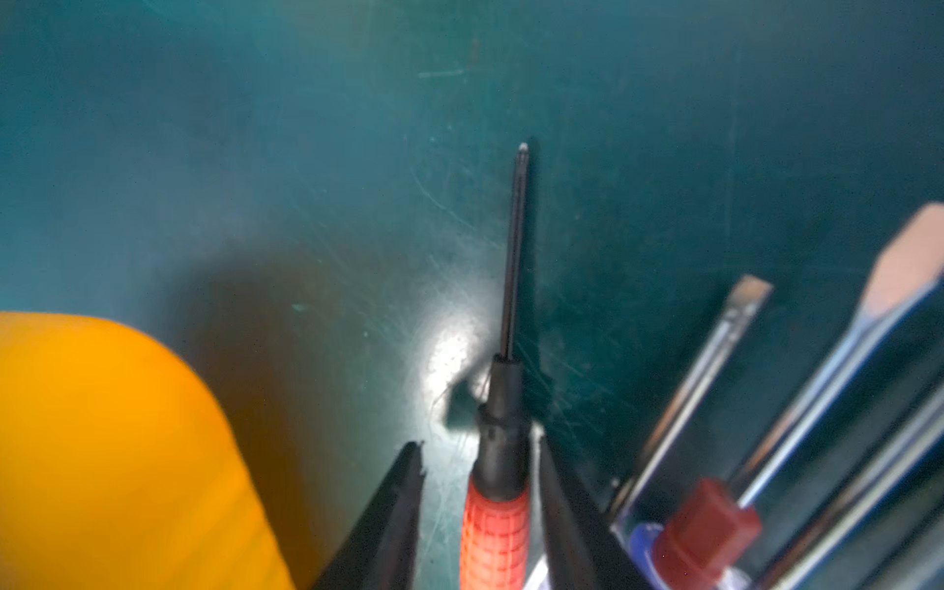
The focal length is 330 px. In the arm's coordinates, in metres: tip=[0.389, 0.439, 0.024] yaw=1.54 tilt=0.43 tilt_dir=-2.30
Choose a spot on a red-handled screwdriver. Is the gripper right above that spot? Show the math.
Red-handled screwdriver: at (494, 521)
Where the gripper would land: (472, 474)
Offset right in the picture ≈ 0.009 m
Offset up in the picture ≈ -0.006 m
Picture right, in the arm's axes = (cos(yaw), sin(yaw)) = (cos(1.54), sin(1.54)) = (0.031, 1.000)
Picture up, in the arm's axes = (-sin(yaw), cos(yaw)) = (-1.000, 0.031)
Move = offset right × picture right + offset up × picture up = 0.009 × (0.031, 1.000) + (-0.006) × (-1.000, 0.031) = (0.006, 0.009) m
Goal = tip + move = (0.389, 0.439) + (0.006, 0.009) = (0.395, 0.448) m
Length of the move = √(0.006² + 0.009²) = 0.011 m
Lined up (within 0.02 m)? 0.011 < 0.02, so yes
